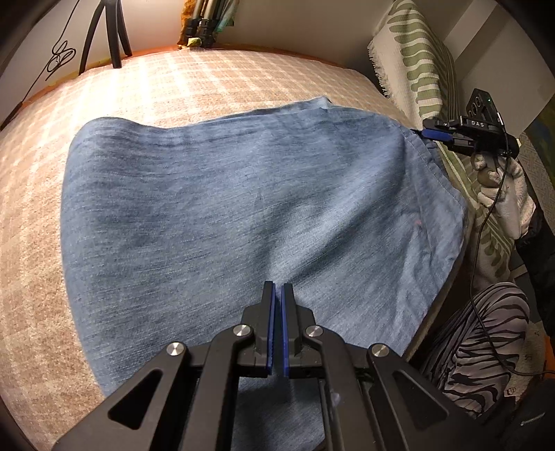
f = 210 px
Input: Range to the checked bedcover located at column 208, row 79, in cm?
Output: 23.9 cm.
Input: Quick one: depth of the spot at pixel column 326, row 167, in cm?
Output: 20.6 cm.
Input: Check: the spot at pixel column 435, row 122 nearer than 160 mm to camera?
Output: No.
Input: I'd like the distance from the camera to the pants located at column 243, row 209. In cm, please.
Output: 14.8 cm.
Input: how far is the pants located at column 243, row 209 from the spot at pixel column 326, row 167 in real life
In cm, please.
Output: 10.6 cm.
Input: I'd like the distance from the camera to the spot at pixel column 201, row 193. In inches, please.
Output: 5.7 in.
